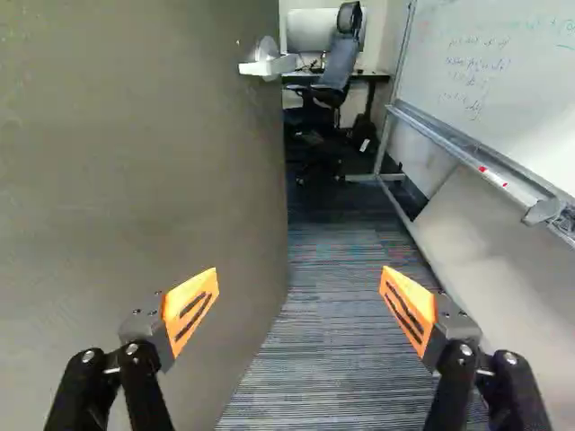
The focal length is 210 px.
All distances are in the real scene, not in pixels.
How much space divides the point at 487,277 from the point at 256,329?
3.388 feet

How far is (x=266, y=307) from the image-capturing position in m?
0.890

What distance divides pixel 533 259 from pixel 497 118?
1.751ft

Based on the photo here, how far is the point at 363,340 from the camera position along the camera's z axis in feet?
3.169

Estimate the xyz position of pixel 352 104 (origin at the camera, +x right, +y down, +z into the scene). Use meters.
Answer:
(0.742, -1.552, 2.774)

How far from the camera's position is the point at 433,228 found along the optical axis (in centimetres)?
129.8

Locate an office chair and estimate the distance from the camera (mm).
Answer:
(337,67), 1678 mm

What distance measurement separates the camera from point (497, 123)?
755 mm

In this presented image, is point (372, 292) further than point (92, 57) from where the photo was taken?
Yes

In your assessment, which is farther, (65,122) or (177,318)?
(65,122)

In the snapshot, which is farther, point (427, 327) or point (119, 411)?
point (119, 411)

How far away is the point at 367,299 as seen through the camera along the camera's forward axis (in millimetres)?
1120

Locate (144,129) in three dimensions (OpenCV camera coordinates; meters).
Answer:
(-0.202, -0.126, 0.285)

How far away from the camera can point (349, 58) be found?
1577 mm

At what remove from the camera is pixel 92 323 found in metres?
0.286

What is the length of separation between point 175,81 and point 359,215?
4.905ft

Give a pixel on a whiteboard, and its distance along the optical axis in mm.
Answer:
[494, 63], 749 mm

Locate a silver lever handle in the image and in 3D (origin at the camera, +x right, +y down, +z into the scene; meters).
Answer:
[270,65], at (-0.045, -0.293, 0.395)

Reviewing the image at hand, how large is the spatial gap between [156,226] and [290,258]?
1031 millimetres

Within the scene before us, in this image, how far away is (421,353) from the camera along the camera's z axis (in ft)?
0.402
